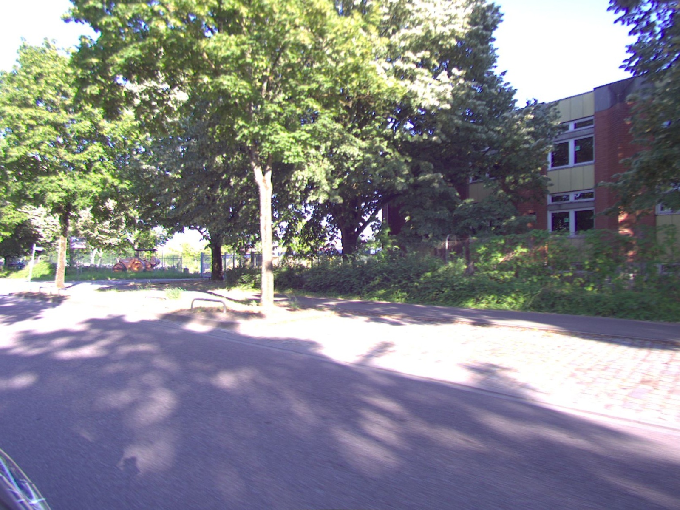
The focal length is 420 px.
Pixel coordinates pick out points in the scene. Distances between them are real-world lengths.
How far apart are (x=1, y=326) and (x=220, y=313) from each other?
519cm

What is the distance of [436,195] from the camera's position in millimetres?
18132

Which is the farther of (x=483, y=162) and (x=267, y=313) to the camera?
(x=483, y=162)

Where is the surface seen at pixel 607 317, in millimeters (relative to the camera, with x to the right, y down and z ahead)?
(6416, 1454, 10184)

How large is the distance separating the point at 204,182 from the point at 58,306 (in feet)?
23.5

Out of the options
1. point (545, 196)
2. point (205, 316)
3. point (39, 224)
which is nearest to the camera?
point (205, 316)

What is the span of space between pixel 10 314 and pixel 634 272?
18.3 meters

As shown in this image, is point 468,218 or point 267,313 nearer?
point 267,313

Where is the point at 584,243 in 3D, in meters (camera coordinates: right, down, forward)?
(7.16, -0.32, 12.42)

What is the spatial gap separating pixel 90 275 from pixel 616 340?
4363 cm

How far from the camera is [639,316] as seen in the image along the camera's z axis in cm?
996

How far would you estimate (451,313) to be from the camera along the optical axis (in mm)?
11183

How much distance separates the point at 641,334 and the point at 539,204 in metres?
16.3

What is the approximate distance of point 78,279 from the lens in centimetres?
3462

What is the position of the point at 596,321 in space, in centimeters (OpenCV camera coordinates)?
(573, 145, 949)

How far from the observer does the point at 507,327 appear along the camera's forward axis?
9.36 meters

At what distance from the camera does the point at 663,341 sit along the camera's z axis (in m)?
7.53

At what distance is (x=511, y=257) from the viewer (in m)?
13.8

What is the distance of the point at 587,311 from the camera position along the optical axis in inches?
424

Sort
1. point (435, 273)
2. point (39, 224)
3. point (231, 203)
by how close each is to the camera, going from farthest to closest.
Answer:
point (39, 224)
point (231, 203)
point (435, 273)

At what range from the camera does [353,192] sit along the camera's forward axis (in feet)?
53.8

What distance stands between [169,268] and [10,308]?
33143 mm
